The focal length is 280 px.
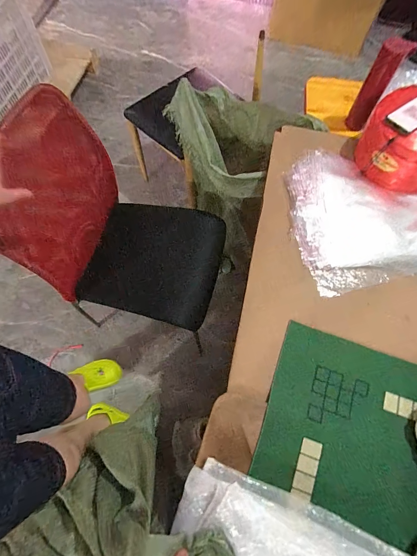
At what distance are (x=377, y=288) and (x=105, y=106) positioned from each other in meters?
2.081

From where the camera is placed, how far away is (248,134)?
3.667ft

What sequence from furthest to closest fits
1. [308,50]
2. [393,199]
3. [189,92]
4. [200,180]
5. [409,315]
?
[308,50] → [200,180] → [189,92] → [393,199] → [409,315]

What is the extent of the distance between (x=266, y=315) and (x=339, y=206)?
341 millimetres

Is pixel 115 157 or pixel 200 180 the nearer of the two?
pixel 200 180

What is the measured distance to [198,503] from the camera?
49.6 cm

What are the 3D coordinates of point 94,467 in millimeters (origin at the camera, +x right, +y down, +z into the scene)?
(-306, 515, 730)

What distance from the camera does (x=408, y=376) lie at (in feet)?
1.983

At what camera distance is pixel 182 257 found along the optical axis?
3.581 ft

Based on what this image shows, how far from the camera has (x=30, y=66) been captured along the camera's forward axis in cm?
164.5

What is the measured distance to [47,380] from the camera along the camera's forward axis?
60.8 centimetres

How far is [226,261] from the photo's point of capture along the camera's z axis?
1.411 m

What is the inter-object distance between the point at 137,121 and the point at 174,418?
4.426ft

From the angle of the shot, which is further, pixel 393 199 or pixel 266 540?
pixel 393 199

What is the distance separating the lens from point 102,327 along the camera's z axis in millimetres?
1372

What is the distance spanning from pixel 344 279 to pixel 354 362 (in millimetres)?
203

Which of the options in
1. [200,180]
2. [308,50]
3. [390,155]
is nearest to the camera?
[390,155]

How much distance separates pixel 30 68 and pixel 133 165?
729 millimetres

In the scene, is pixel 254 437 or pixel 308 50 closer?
pixel 254 437

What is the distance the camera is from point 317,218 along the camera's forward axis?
0.738m

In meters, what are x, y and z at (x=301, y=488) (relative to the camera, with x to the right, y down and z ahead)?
(0.177, 0.404, 0.514)

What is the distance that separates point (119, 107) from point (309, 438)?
7.193 ft

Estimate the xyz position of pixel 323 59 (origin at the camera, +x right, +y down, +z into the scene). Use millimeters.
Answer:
(873, -1636, 2252)
